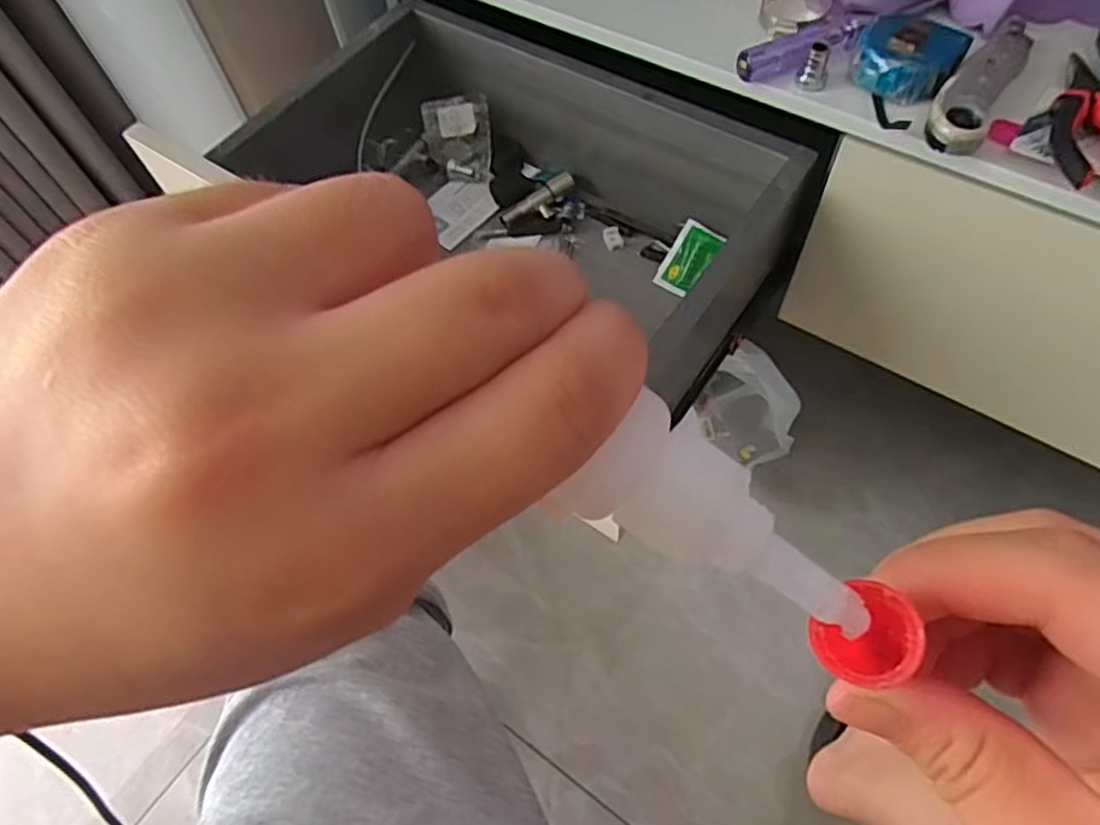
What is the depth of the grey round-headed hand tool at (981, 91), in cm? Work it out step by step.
Edge pixels: (1015, 19), (941, 152)
Actual size across the line of sight ≈ 10.6 cm
Apparent size = √((1015 - 941)² + (152 - 19)²) = 152 px
Focal length ≈ 680 px
Depth = focal length · actual size / apparent size = 680 · 10.6 / 152 = 47.4 cm
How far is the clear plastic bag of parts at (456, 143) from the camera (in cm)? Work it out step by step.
Edge pixels: (457, 95), (457, 179)
Actual size across the line of sight ≈ 9.0 cm
Apparent size = 179 - 95 = 84 px
Depth = focal length · actual size / apparent size = 680 · 9.0 / 84 = 72.9 cm
